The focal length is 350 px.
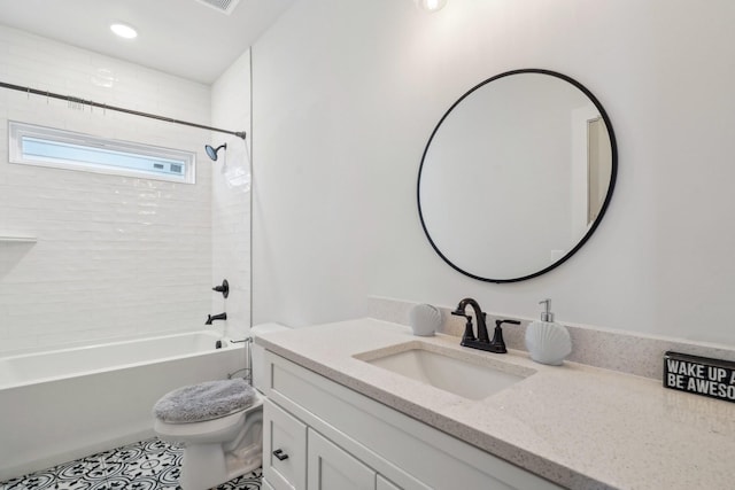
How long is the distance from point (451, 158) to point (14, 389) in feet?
8.57

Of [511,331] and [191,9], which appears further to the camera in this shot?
[191,9]

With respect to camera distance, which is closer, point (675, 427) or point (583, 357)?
point (675, 427)

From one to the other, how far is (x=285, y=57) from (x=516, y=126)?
1.81 meters

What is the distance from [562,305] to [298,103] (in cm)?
190

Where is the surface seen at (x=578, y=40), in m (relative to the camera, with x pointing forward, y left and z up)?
(1.01, -0.62, 0.60)

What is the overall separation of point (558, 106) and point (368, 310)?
3.67 feet

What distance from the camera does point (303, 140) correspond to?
7.04 ft

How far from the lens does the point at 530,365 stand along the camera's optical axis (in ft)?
3.16

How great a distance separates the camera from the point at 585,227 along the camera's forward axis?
994mm

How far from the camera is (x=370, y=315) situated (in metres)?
1.63

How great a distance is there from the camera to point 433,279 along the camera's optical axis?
139 centimetres

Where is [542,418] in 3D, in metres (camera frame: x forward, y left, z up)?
(0.65, -0.33, -0.33)

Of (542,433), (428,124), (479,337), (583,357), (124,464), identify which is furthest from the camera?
(124,464)

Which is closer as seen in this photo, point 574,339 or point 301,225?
point 574,339

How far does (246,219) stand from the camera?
2.80m

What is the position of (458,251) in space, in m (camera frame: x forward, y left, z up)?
(1.30, -0.34, -0.03)

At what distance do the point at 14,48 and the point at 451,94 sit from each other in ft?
10.7

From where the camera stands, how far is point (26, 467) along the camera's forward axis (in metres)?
1.92

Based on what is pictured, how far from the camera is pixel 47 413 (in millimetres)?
1998

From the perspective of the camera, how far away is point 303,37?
7.11 ft

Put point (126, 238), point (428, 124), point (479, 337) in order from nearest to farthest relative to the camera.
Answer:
point (479, 337) → point (428, 124) → point (126, 238)

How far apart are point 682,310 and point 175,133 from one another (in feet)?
12.1
